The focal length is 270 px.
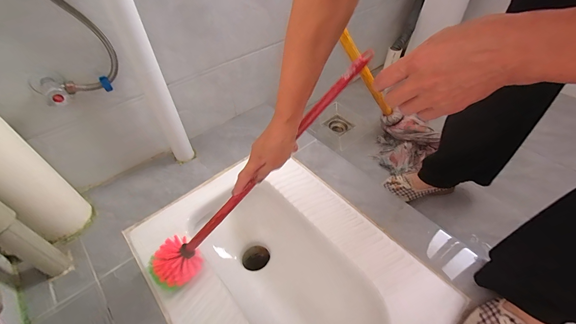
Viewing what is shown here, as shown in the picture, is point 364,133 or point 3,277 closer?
point 3,277

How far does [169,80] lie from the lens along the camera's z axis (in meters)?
0.647

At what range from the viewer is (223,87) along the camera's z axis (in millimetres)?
760

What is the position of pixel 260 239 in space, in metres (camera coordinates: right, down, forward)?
(-0.074, 0.209, 0.718)

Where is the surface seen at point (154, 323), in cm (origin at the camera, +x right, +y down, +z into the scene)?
(-23.2, 28.2, 46.5)

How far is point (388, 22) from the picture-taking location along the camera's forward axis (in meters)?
1.143

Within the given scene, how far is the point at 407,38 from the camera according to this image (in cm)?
108.7

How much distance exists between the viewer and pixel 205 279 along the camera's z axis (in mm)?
517

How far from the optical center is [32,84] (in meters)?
0.482

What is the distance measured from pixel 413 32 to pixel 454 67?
108.9 centimetres

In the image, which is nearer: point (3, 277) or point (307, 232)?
point (3, 277)

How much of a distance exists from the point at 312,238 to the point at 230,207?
334 mm

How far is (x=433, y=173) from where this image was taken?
2.518 ft

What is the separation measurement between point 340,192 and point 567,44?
486mm

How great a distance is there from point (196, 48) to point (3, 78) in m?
0.351

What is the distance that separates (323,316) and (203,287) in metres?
0.277

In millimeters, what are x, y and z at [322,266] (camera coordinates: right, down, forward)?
(89, 269, 688)

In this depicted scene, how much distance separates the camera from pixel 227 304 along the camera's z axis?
19.32 inches

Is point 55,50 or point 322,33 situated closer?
point 322,33

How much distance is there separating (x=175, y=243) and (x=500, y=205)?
0.877m

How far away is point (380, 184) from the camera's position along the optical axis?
793 millimetres

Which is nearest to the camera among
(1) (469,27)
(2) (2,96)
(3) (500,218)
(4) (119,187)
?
(1) (469,27)

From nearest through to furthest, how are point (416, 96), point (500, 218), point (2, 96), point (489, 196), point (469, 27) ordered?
point (469, 27)
point (416, 96)
point (2, 96)
point (500, 218)
point (489, 196)
